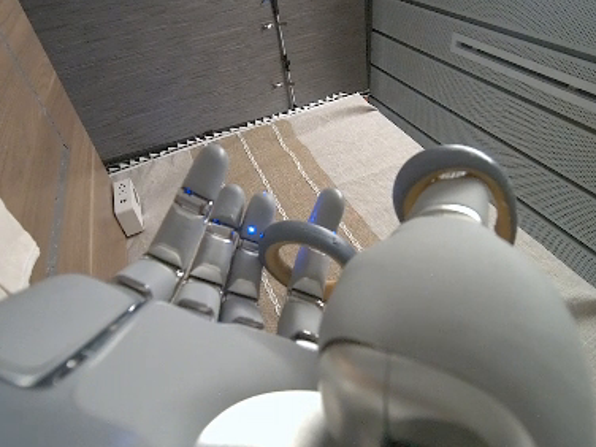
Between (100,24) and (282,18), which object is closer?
(100,24)

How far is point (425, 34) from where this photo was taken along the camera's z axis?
1877mm

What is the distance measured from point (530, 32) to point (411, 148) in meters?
0.813

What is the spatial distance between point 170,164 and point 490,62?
140.1 cm

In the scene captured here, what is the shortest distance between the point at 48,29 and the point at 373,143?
1622 millimetres

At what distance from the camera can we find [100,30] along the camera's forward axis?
5.741 feet

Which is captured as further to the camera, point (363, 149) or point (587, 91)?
point (587, 91)

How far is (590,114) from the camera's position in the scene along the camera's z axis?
1.237m

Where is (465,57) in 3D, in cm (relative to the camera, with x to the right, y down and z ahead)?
(78.7, -71.5, 167.5)

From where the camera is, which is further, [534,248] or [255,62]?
[255,62]

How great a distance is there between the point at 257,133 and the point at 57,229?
71.8 cm

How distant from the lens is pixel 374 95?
97.55 inches

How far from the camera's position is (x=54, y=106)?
704 millimetres

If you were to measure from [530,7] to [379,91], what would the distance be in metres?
1.123

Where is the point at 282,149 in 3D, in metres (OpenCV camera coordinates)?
(-0.044, -0.202, 1.071)

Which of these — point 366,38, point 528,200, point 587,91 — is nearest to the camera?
point 587,91

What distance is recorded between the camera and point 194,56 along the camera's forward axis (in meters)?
1.950

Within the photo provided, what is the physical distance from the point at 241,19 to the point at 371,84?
0.968m

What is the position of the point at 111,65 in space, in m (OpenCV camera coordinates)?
(-0.937, -0.730, 1.829)

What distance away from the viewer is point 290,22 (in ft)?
6.806

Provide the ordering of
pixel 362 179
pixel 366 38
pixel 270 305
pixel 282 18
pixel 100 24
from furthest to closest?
pixel 366 38, pixel 282 18, pixel 100 24, pixel 362 179, pixel 270 305

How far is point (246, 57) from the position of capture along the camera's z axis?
6.761 ft

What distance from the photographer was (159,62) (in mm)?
1902
